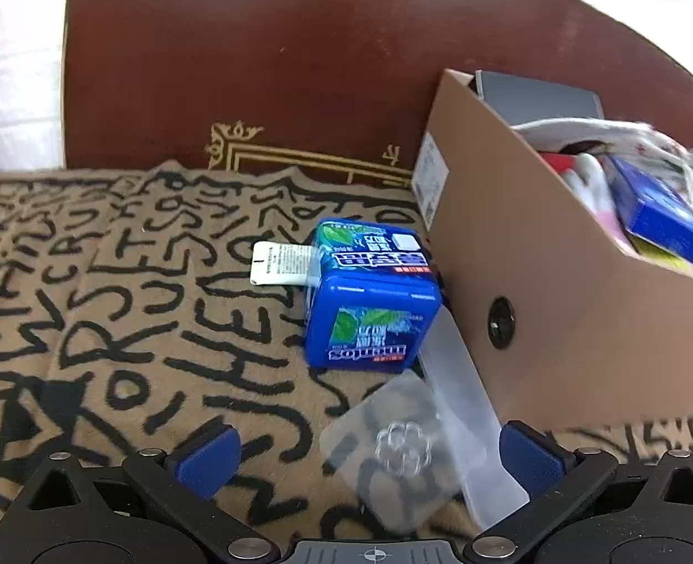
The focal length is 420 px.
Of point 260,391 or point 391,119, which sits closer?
point 260,391

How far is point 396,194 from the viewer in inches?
14.33

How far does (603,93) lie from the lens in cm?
32.7

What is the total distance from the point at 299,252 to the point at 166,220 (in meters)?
0.10

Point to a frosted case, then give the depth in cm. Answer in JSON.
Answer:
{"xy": [466, 423], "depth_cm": 17.9}

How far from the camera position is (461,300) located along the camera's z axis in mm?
241

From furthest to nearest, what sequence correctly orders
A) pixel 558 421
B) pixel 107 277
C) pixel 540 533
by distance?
pixel 107 277 > pixel 558 421 > pixel 540 533

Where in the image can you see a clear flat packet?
(394, 450)

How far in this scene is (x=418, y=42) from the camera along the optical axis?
30.6 centimetres

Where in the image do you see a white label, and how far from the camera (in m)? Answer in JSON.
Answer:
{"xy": [280, 264], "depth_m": 0.246}

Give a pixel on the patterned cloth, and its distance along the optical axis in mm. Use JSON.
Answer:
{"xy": [77, 295], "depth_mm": 198}

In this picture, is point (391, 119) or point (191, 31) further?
point (391, 119)

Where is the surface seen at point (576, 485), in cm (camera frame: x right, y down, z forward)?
(4.9, 4.3, 7.1)

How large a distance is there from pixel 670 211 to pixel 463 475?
0.542 ft

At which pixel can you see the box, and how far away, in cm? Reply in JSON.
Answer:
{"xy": [604, 328], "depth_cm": 13.8}

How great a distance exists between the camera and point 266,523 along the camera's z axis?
0.13 m

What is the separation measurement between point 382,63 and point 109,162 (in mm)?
267

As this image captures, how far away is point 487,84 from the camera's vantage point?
0.24m

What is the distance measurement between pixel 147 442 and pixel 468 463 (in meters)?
0.14

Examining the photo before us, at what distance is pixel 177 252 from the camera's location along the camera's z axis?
0.795ft

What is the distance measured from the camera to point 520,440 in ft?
0.35

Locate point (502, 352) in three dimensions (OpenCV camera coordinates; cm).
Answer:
(7.5, 3.3, 18.8)
